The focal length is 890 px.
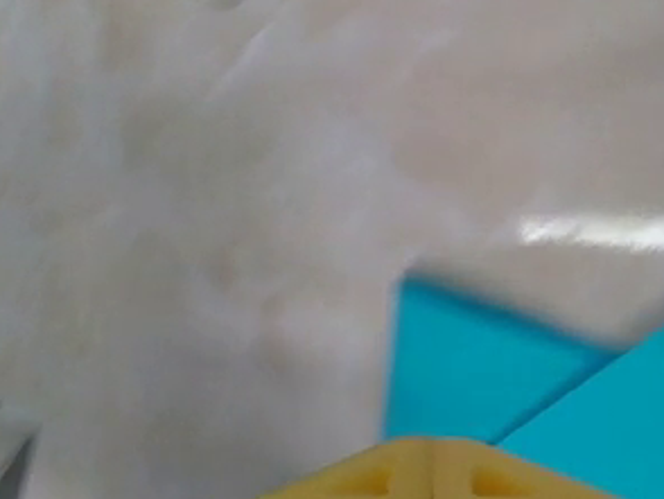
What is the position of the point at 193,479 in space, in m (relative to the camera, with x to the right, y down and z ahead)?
(-0.036, 0.061, 0.250)

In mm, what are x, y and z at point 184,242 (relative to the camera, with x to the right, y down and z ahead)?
(-38, -2, 242)

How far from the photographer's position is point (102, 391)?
28.2 centimetres

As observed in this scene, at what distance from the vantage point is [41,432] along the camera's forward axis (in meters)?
0.317

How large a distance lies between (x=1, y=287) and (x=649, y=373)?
25.3cm

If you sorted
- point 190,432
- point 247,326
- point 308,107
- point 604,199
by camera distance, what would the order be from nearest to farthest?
point 604,199, point 308,107, point 247,326, point 190,432

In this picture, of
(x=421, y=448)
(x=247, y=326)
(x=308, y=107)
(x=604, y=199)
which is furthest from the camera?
(x=247, y=326)

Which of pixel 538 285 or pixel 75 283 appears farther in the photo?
pixel 75 283

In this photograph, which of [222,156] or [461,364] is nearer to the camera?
[461,364]

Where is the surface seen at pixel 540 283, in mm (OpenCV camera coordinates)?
(37, 6, 158)

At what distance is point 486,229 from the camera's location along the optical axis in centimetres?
16.5

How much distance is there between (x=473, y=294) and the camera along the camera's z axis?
0.556 feet

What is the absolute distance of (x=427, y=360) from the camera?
180mm

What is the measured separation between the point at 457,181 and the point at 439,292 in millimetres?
22

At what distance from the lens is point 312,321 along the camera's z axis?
206 millimetres

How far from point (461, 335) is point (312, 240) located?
0.046 meters

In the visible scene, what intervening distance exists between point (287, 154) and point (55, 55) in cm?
11.9

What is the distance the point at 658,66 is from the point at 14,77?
23.8 centimetres

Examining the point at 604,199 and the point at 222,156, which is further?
the point at 222,156

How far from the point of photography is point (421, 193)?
0.177 metres

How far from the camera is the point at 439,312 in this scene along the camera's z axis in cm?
17.6

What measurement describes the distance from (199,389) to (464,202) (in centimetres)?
10.5

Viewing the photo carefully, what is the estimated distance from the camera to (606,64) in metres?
0.142
